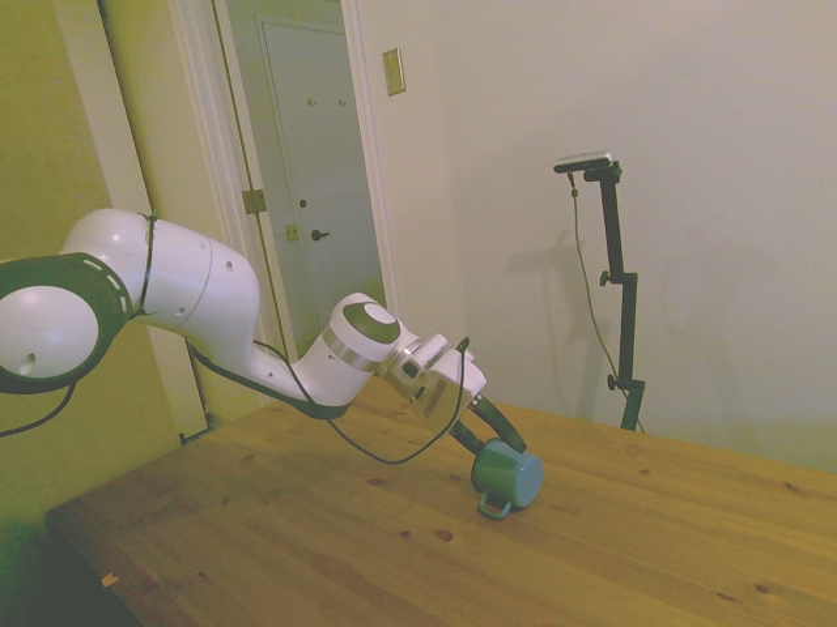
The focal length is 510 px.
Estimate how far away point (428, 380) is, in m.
0.744
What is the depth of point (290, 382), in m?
0.688
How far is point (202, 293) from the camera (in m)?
0.518
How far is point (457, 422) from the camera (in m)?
0.816
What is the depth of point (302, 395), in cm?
70.2
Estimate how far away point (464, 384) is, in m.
0.696
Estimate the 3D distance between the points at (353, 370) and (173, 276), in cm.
27.7
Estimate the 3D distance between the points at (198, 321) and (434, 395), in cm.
37.0
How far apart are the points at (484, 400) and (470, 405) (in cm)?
2.2
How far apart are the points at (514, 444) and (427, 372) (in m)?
0.158
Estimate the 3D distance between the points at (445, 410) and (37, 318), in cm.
53.4
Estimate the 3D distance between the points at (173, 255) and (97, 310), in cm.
10.6
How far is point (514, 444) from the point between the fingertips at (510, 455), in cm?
5.0
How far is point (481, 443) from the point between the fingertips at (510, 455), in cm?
5.8
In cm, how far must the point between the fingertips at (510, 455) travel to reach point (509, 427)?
6.0
